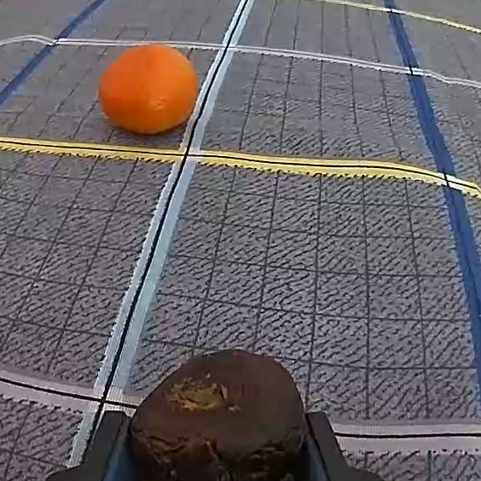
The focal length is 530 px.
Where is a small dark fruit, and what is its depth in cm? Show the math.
Location: (223, 425)
Endpoints: (131, 421), (304, 421)
Size in pixels = 304 - 131 = 173 px
Physical size ≈ 3.7 cm
Distance from the camera = focal length * physical size / size in pixels = 530 * 3.7 / 173 = 11.3 cm
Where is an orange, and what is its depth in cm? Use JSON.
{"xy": [147, 87], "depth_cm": 19.4}
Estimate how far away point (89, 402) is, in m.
0.134
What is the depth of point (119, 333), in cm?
14.9
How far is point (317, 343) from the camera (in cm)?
14.6
